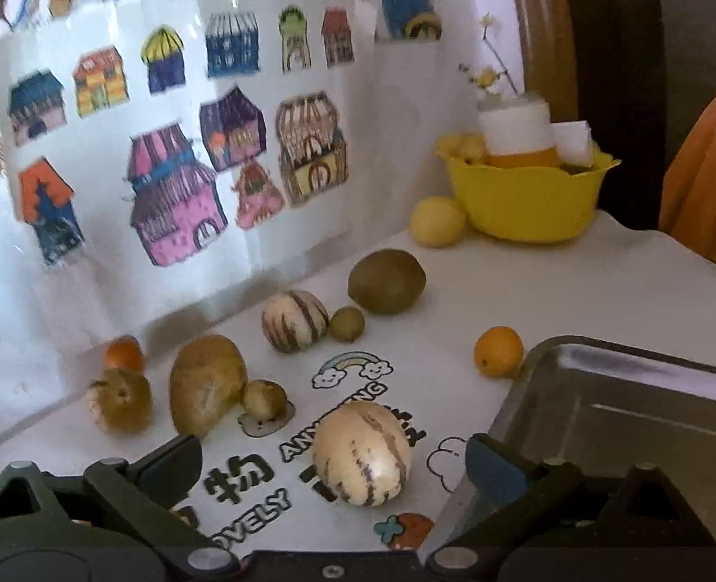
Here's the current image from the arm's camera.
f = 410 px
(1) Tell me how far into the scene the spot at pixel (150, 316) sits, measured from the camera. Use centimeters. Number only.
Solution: 32
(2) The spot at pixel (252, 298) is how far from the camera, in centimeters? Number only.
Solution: 40
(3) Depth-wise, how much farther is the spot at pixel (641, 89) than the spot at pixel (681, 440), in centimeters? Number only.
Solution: 34
